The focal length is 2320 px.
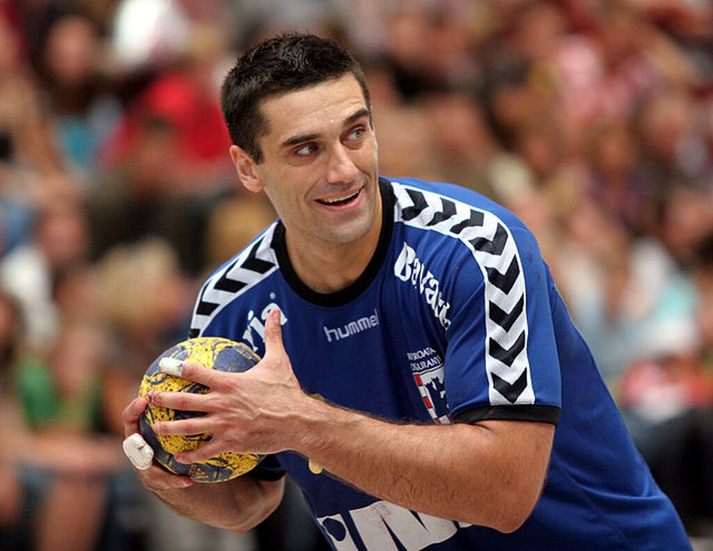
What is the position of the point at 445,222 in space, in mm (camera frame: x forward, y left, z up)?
(7773, -300, 176)

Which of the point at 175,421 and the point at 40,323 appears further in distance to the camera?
the point at 40,323

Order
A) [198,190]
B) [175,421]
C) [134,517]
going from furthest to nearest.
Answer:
[198,190] > [134,517] > [175,421]

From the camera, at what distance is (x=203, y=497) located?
8.52m

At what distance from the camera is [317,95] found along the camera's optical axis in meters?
7.59

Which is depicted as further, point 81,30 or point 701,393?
point 81,30

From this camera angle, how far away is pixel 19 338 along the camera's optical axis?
14992 millimetres

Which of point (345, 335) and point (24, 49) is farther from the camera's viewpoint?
point (24, 49)

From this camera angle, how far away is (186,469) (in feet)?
25.0

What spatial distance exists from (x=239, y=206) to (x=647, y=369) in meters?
3.22

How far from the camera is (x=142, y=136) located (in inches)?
726

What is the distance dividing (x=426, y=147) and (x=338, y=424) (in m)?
13.5

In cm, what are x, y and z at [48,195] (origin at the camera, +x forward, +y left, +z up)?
(1827, 242, 63)

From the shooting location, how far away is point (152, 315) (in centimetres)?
1552

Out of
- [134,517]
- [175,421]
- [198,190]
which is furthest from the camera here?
[198,190]

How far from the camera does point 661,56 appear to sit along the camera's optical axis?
90.4 feet

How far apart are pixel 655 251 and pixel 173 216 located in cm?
530

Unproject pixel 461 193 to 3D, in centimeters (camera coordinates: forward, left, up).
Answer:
(812, -37, 29)

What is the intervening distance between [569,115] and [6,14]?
6.09 m

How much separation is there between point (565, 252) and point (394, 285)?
11.9m

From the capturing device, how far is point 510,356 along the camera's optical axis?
23.4 ft

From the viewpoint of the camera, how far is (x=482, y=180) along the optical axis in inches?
792

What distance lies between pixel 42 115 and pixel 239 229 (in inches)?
135
